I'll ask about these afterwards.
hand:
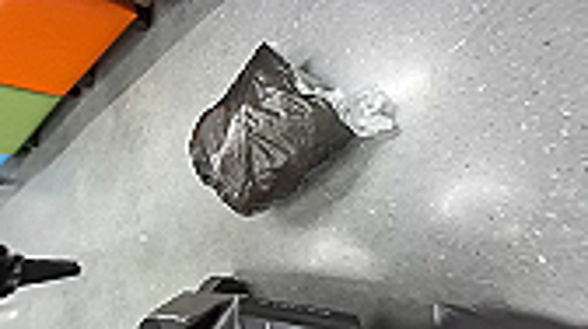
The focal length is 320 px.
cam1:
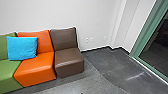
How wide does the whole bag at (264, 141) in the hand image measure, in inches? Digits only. 10.9
